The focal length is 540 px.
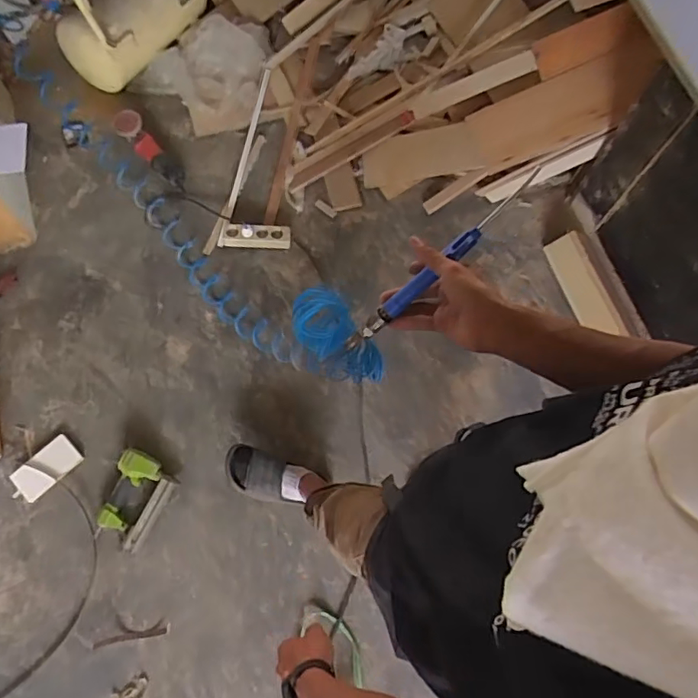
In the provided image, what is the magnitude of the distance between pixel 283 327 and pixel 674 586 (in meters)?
1.339

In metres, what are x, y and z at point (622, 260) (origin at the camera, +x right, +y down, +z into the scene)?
(0.864, -0.282, 1.718)

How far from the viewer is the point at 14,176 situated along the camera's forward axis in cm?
144.2

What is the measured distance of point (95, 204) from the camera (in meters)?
1.754

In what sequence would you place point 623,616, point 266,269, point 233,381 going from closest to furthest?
point 623,616
point 233,381
point 266,269

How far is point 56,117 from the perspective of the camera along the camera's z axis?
1.732m

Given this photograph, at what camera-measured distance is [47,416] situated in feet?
4.807

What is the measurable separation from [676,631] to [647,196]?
1.586 meters

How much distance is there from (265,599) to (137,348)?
781 millimetres

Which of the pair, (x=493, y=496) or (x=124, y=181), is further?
(x=124, y=181)

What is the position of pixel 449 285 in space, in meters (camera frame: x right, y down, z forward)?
(0.104, -0.066, 0.564)

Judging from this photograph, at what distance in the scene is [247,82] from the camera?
1.822 metres

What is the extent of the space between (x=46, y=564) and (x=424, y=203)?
1.488 metres

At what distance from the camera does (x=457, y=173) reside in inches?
69.60

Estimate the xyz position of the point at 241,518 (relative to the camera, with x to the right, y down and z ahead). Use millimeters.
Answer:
(-277, 438, 1399)

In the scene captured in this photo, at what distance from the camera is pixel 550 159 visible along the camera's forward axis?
1.623 metres

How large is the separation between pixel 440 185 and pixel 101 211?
3.617ft

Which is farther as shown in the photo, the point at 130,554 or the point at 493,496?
the point at 130,554

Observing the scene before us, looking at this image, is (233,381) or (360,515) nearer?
(360,515)

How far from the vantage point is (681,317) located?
1316 mm

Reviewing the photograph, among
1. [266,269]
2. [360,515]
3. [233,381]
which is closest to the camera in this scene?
[360,515]

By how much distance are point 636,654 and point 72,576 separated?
58.61 inches

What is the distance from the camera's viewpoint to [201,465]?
4.703 ft
